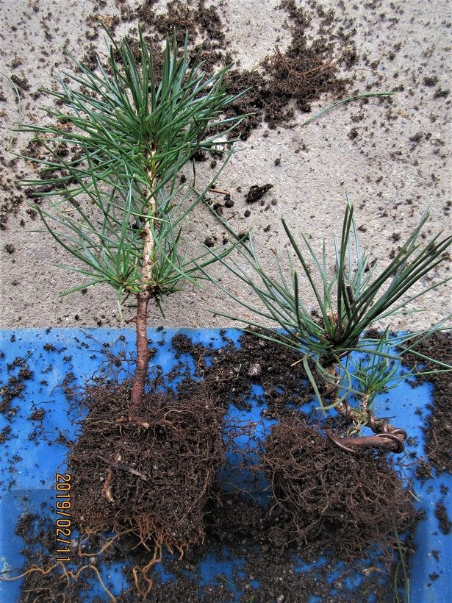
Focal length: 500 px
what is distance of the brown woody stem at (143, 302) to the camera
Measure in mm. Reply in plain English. 213 mm.
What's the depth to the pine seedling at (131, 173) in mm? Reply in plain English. The camera is 208 mm from the pine seedling at (131, 173).
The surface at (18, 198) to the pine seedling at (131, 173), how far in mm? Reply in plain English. Somewhere around 104 mm.
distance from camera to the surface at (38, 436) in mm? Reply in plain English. 253 mm, roughly.
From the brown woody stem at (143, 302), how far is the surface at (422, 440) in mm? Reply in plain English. Around 150 mm, point to point.
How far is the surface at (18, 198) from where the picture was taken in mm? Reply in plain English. Approximately 278 mm.
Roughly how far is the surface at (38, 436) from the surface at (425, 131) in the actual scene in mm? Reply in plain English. Approximately 260 mm.
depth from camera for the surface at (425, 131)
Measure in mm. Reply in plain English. The surface at (425, 131) sits about 272 mm away.
